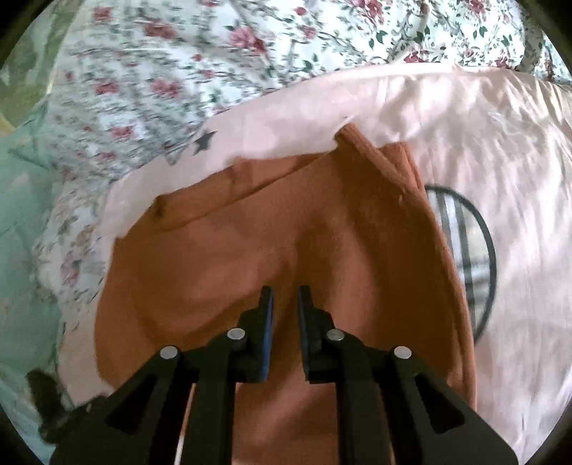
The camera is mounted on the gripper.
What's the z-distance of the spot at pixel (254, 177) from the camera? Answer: 20.7 cm
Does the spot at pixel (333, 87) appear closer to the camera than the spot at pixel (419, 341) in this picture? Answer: no
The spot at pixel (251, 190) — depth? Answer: 20.9 cm
